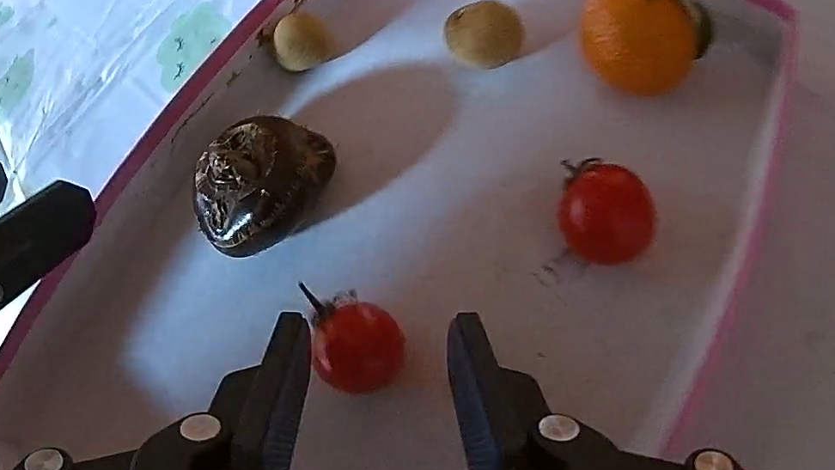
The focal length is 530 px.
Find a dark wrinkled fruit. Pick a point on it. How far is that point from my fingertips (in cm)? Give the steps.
Where the fingertips would meet: at (383, 332), depth ≈ 12.9 cm
Dark wrinkled fruit: at (261, 185), depth ≈ 15.8 cm
Forward = object depth - fingertip depth = 15.8 - 12.9 = 2.9 cm
Right of the fingertips ≈ -3.7 cm
Down from the fingertips ≈ -3.7 cm
Total distance = √(forward² + right² + down²) = √(2.9² + (-3.7)² + (-3.7)²) = 6.0 cm
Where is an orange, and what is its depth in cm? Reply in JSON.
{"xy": [639, 34], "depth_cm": 14.8}
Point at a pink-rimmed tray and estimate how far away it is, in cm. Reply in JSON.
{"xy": [775, 101], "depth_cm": 13.4}
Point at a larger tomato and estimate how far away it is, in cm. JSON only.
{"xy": [606, 212], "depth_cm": 13.2}
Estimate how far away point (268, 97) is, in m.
0.211
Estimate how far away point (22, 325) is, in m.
0.158
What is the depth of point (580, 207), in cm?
13.6
